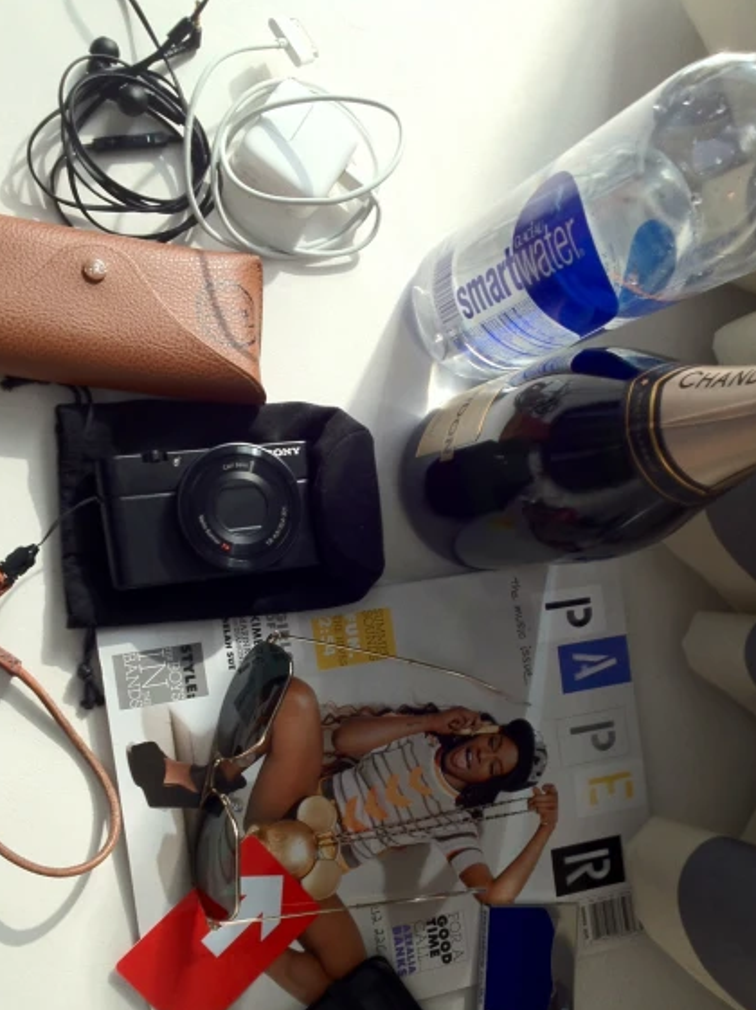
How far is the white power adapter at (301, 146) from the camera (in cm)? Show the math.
Edges: (311, 89), (252, 188)
Real span: about 7.8 cm
Span in the image = sqrt((311 - 252)^2 + (188 - 89)^2) = 115 px
Focal length: about 1000 px
Depth = focal length * real span / span in the image = 1000 * 7.8 / 115 = 67.8 cm
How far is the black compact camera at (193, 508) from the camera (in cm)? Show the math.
Edges: (102, 524), (307, 498)
Real span: about 13.1 cm
Span in the image = sqrt((307 - 102)^2 + (524 - 498)^2) = 207 px
Depth = focal length * real span / span in the image = 1000 * 13.1 / 207 = 63.3 cm
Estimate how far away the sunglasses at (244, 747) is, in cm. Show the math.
Edges: (270, 640), (206, 898)
Real span: about 17.3 cm
Span in the image = sqrt((270 - 206)^2 + (898 - 640)^2) = 266 px
Depth = focal length * real span / span in the image = 1000 * 17.3 / 266 = 65.0 cm
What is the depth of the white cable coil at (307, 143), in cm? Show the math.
Edges: (286, 19), (286, 262)
Real span: about 16.6 cm
Span in the image = 262 - 19 = 243 px
Depth = focal length * real span / span in the image = 1000 * 16.6 / 243 = 68.3 cm
